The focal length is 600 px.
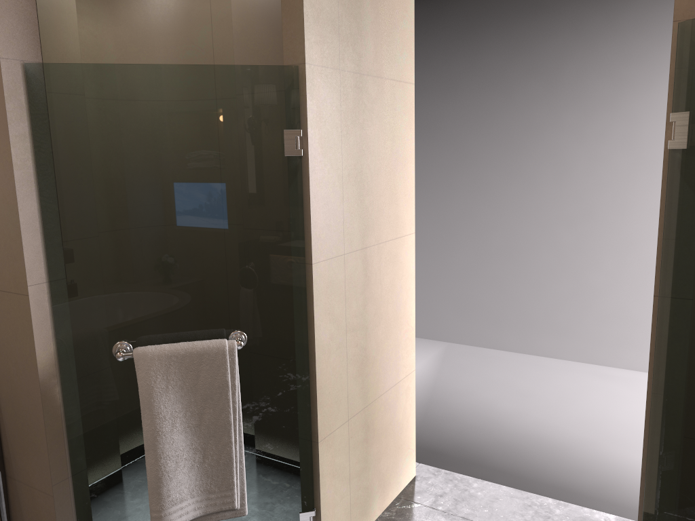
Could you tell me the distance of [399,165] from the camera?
2.47 m

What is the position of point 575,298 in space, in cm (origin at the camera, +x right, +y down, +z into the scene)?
(161, 27, 425)

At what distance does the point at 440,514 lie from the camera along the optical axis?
255 cm

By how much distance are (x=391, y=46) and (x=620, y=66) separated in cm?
223

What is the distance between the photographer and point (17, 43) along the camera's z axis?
5.47 feet

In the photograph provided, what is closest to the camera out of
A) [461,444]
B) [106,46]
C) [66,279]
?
[106,46]

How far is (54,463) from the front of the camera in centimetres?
186

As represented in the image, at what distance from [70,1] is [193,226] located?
8.81 feet

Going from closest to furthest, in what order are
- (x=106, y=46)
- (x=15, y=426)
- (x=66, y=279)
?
(x=15, y=426) → (x=106, y=46) → (x=66, y=279)

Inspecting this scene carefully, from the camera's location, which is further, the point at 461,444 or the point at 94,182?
the point at 94,182

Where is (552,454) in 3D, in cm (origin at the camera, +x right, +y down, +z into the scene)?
(104, 98, 304)

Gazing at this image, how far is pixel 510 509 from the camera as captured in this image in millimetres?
2573

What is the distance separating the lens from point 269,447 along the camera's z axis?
16.2ft

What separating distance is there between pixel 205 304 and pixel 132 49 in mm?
2548

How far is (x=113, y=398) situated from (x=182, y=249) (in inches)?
51.8

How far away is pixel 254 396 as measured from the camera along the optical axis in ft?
16.4

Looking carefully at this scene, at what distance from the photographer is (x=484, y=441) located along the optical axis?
318 cm

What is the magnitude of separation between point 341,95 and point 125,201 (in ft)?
10.9

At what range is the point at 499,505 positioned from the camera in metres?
2.60

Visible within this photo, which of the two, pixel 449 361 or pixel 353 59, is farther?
pixel 449 361

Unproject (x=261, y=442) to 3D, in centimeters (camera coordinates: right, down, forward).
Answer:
(-71, 150, 495)

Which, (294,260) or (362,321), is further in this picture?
(294,260)

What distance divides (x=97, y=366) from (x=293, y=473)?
1757 mm
